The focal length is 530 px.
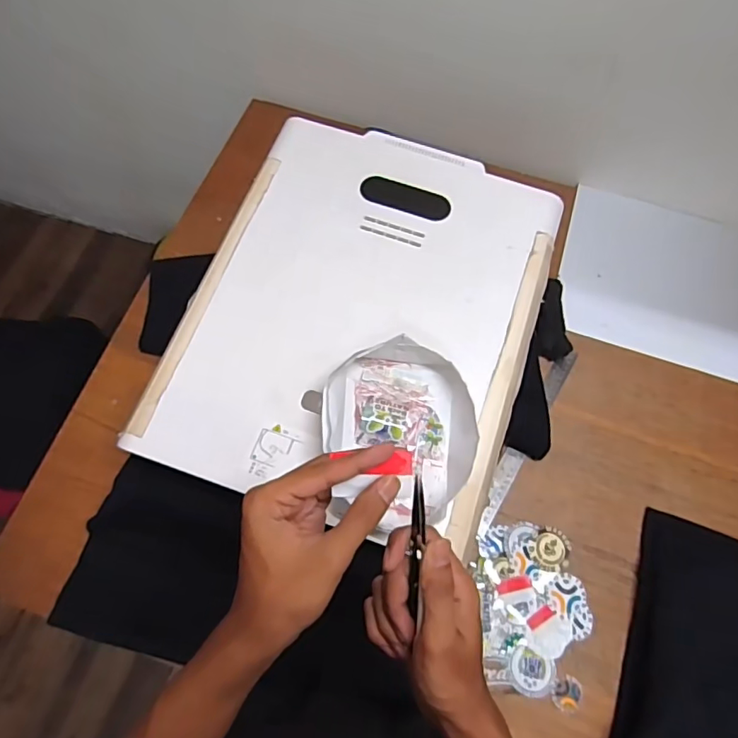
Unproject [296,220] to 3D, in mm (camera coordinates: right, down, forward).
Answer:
(-94, -194, 686)

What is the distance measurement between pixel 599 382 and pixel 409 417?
38.3 centimetres

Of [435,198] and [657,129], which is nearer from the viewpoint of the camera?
[435,198]

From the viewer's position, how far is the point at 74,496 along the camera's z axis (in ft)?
2.33

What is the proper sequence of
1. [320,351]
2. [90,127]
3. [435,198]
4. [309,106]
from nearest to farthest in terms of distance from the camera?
1. [320,351]
2. [435,198]
3. [309,106]
4. [90,127]

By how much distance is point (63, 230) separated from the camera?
6.046 ft

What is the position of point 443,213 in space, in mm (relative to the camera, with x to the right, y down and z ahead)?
(98, -205, 697)

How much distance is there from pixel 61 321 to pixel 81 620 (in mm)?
827

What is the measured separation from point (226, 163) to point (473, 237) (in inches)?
19.45

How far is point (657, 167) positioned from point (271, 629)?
43.10 inches

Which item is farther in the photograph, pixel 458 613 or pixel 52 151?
pixel 52 151

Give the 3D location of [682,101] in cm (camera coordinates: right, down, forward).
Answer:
(58.0, -49.5, 97.7)

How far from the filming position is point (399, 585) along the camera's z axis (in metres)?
0.37

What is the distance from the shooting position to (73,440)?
73.6 cm

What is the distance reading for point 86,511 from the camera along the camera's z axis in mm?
710

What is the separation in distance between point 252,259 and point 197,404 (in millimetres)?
195

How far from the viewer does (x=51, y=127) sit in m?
1.71

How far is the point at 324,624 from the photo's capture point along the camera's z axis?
0.60m

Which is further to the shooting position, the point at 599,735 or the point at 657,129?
the point at 657,129

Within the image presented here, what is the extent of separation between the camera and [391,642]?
0.37m

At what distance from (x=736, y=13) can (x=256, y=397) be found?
3.199ft

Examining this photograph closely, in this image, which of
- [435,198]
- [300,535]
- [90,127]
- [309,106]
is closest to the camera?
[300,535]

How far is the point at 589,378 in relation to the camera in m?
0.81
